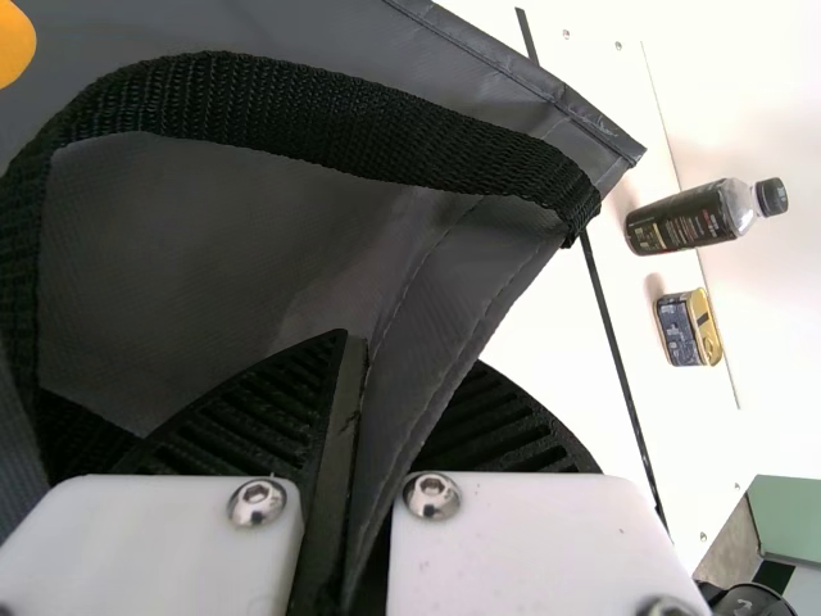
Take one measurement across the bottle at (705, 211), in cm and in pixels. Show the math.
Actual span ≈ 6.7 cm
Edge pixels: (698, 188), (715, 243)
Span in pixels = √((715 − 698)² + (243 − 188)²) = 58 px
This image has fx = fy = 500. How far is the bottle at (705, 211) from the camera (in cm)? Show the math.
Depth = focal length × actual span / span in pixels = 500 × 6.7 / 58 = 57.8 cm
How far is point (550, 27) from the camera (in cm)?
60.4
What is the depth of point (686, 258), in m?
0.750
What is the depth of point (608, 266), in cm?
60.7
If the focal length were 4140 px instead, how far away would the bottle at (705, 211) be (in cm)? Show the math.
Depth = focal length × actual span / span in pixels = 4140 × 6.7 / 58 = 478.2 cm
